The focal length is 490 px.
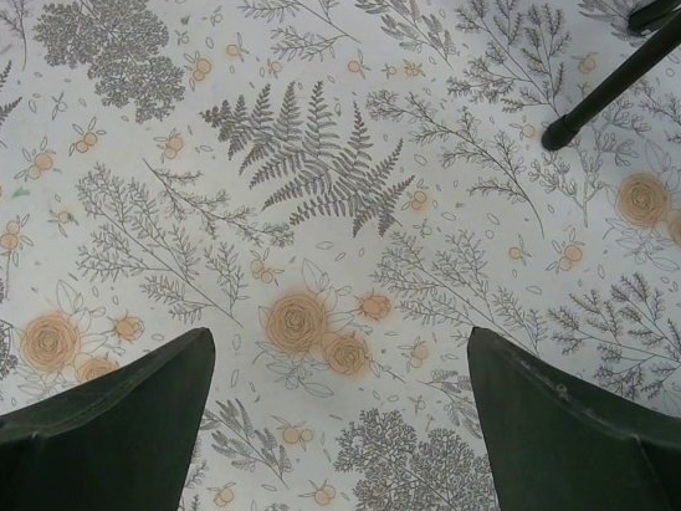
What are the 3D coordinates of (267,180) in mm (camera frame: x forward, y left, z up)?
(350, 52, 53)

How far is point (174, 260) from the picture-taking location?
13.54 inches

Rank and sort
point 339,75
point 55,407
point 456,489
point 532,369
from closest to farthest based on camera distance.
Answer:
1. point 55,407
2. point 532,369
3. point 456,489
4. point 339,75

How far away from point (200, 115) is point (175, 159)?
0.04 meters

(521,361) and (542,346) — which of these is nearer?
(521,361)

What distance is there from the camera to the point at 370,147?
1.160 ft

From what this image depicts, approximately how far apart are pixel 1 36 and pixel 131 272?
0.646ft

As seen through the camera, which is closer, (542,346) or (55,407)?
(55,407)

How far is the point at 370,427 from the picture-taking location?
334mm

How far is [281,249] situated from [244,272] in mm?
31

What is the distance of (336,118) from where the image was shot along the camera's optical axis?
13.99 inches

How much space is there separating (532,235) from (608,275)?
62 millimetres

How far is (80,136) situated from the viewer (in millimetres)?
352

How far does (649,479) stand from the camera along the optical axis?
0.06 metres

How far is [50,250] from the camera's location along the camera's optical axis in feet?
1.13

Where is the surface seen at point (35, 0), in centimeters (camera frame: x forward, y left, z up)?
(36.1, 22.2, 18.5)

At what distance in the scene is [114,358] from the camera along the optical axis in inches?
13.26

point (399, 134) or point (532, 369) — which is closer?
point (532, 369)

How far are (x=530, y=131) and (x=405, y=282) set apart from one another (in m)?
0.14

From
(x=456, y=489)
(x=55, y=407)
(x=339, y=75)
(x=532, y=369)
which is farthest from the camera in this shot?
(x=339, y=75)

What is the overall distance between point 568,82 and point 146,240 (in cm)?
32.7

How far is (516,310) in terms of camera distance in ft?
1.13

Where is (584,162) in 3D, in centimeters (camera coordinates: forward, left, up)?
(35.4, -17.8, 6.8)
